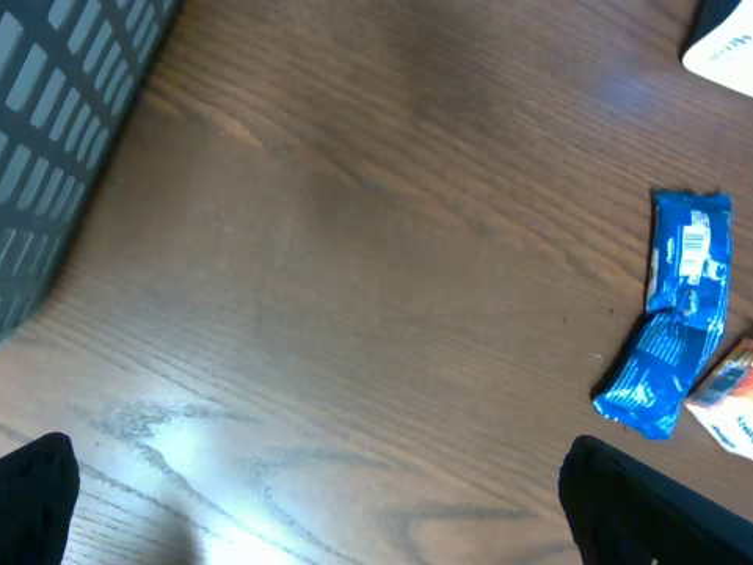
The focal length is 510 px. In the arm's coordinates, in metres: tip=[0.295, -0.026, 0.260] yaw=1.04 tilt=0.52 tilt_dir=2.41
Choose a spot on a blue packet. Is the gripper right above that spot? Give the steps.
Blue packet: pixel (680, 335)
Going straight down, the gripper lands at: (272, 349)
Error right in the picture ≈ 0.297 m
Error up in the picture ≈ 0.011 m
Picture right, in the arm's axes = (cos(yaw), sin(yaw)) = (cos(1.04), sin(1.04)) = (0.506, 0.862)
Picture up, in the arm's axes = (-sin(yaw), cos(yaw)) = (-0.862, 0.506)
Move = error right · picture right + error up · picture up = 0.297 · (0.506, 0.862) + 0.011 · (-0.862, 0.506) = (0.141, 0.262) m
Goal = tip + move = (0.295, -0.026) + (0.141, 0.262) = (0.436, 0.236) m
Distance to move = √(0.141² + 0.262²) = 0.298 m
Lined up (within 0.02 m)? 0.298 ≥ 0.02, so no
